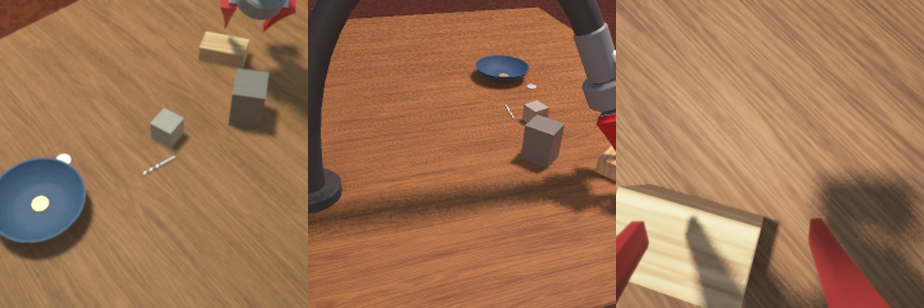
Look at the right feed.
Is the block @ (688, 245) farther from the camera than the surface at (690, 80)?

No

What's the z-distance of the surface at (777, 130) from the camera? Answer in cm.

13.7

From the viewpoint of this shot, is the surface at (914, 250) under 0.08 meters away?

No

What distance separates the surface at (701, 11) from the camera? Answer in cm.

14.6

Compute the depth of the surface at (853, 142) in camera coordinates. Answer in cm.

13.6

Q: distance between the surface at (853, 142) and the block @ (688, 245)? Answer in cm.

11.0

